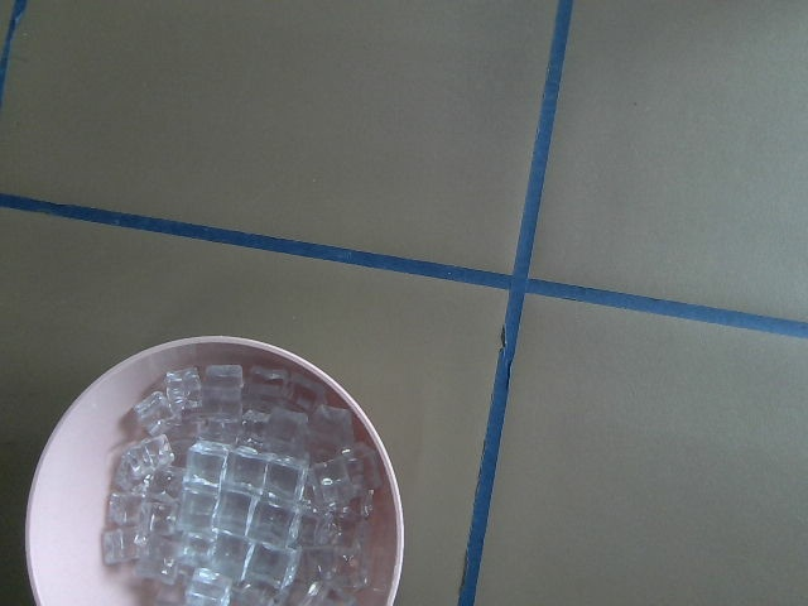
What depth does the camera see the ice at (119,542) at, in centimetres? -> 35.2cm.
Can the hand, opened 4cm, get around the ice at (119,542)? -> Yes.
